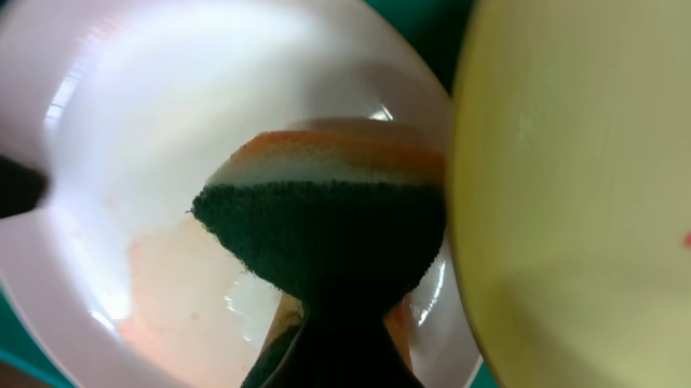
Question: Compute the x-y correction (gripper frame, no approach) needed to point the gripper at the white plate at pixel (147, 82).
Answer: You'd move 67mm to the left and 56mm up.

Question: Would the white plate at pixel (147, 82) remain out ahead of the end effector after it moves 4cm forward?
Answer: yes

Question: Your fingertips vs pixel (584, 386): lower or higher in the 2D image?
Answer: The fingertips are higher in the 2D image.

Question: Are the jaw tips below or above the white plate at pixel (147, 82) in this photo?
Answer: The jaw tips appear below the white plate at pixel (147, 82) in the photo.

